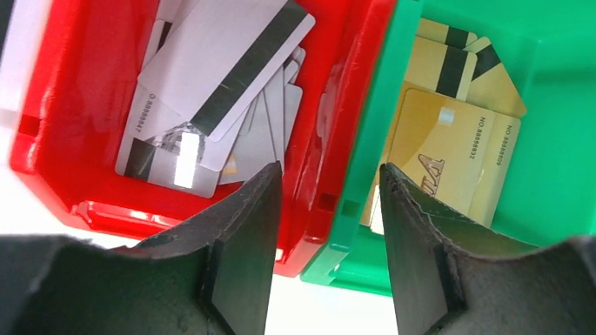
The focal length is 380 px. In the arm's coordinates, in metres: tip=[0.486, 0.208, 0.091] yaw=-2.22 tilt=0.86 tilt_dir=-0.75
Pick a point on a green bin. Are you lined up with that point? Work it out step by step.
Green bin: pixel (578, 25)
Spot straight below the gripper: (329, 169)
Gap right in the image: about 0.134 m
Gap up in the image: about 0.069 m
Image right, in the arm's axes = (cos(yaw), sin(yaw)) = (cos(-2.22), sin(-2.22)) = (-0.605, -0.797)
Image up, in the arm's axes = (-sin(yaw), cos(yaw)) = (0.797, -0.605)
Move = gap right * image right + gap up * image up = 0.134 * (-0.605, -0.797) + 0.069 * (0.797, -0.605) = (-0.026, -0.149) m
New position = tip + move = (0.486, 0.208) + (-0.026, -0.149) = (0.460, 0.059) m
Length of the move = sqrt((-0.026)^2 + (-0.149)^2) = 0.151 m
Lined up (within 0.02 m)? 0.151 >= 0.02, so no
